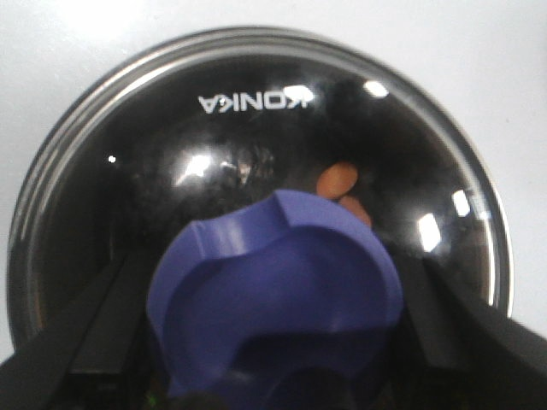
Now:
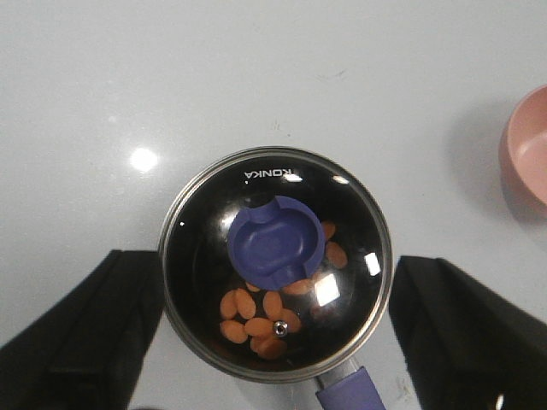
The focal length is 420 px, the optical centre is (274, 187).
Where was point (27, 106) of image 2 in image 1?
out of view
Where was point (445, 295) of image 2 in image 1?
on the gripper
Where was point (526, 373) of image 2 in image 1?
on the gripper
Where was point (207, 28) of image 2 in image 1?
out of view
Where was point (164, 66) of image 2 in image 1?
out of view
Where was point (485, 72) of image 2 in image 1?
out of view
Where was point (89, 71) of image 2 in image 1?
out of view
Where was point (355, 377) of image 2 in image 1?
out of view
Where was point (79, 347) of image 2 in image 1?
on the gripper
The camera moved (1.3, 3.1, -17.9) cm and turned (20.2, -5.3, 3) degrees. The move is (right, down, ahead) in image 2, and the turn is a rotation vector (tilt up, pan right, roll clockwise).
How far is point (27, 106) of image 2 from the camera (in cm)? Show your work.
Match in image 1: out of view, so can't triangulate
Estimated depth ≈ 44.2 cm
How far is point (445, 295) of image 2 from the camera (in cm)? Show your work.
Match in image 1: it moves with the camera, so can't triangulate
Estimated depth ≈ 9.6 cm
